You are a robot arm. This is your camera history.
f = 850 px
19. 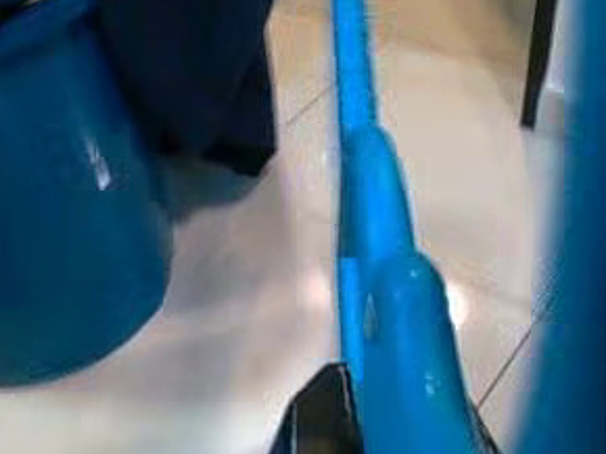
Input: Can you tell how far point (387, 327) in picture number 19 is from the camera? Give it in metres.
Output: Around 0.08 m
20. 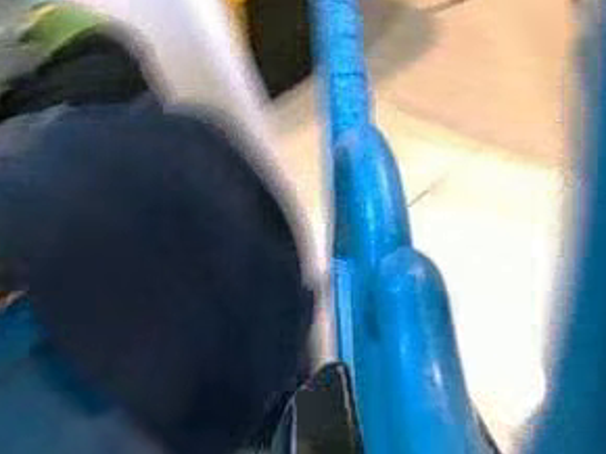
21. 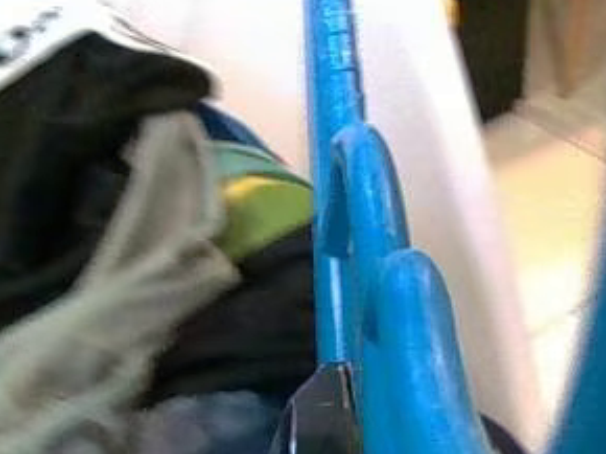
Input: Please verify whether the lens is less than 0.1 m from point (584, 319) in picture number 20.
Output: Yep
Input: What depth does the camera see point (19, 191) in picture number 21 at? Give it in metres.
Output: Around 0.23 m
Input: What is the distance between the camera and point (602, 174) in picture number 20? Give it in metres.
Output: Around 0.05 m
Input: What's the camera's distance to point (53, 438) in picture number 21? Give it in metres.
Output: Around 0.18 m
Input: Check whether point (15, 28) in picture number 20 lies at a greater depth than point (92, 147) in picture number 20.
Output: Yep
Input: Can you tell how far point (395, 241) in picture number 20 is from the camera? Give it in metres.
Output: Around 0.09 m
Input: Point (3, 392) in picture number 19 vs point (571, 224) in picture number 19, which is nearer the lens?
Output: Point (571, 224) in picture number 19
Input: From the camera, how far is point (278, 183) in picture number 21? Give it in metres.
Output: Around 0.25 m
